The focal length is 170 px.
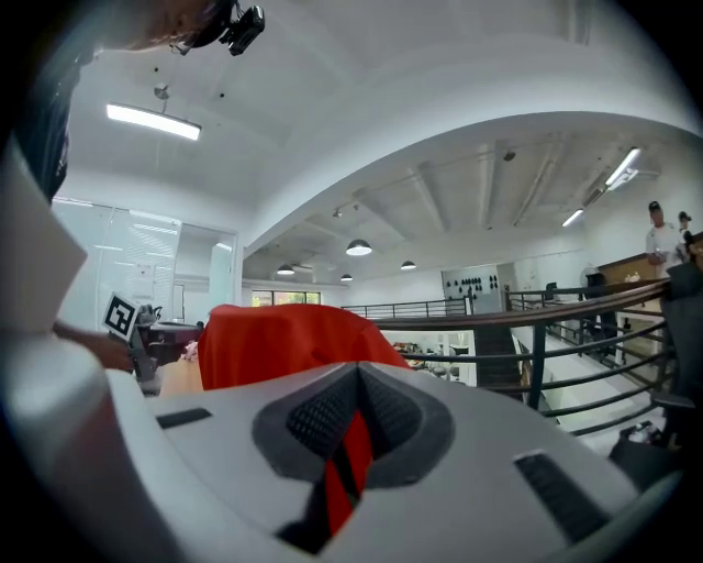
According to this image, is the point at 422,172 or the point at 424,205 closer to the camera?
the point at 422,172

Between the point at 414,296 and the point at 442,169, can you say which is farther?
the point at 414,296

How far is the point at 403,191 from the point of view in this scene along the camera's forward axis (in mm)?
3717

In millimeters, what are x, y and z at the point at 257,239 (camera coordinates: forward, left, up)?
(2352, 1612, 653)

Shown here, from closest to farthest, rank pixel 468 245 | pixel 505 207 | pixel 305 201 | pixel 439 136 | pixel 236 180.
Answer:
pixel 439 136 < pixel 305 201 < pixel 236 180 < pixel 505 207 < pixel 468 245

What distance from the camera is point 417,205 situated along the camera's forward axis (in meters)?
4.255

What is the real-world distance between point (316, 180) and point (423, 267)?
5361 mm

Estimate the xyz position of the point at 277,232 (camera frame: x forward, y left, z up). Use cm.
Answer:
(222.2, 119.0, 69.6)

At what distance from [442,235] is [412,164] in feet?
17.891

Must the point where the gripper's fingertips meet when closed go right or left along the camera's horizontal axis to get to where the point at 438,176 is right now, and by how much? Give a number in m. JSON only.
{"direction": "right", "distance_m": 1.801}

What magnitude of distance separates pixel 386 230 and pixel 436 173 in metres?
2.644

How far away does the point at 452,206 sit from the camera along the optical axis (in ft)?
13.973

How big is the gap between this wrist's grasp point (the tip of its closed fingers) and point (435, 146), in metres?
1.465

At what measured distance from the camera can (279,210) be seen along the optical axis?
78.79 inches

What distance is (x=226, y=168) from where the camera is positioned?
2.276 metres

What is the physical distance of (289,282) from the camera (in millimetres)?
6007

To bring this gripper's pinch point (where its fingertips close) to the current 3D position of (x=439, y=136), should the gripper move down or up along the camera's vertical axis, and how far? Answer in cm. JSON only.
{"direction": "up", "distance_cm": 106.1}

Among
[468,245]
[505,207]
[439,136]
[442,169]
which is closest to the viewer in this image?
[439,136]

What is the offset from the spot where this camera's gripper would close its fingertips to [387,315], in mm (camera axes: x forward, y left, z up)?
(6486, -1160, -1366)

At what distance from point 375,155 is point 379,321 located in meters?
1.293

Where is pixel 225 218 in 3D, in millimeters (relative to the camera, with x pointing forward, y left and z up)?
(2316, 2312, 1076)

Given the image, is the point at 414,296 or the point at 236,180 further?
the point at 414,296

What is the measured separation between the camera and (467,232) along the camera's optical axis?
5422mm

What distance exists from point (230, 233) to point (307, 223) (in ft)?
8.037

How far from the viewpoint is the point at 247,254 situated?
294.7 cm

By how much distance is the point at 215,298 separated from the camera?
230.2cm

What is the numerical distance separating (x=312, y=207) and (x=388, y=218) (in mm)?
3717
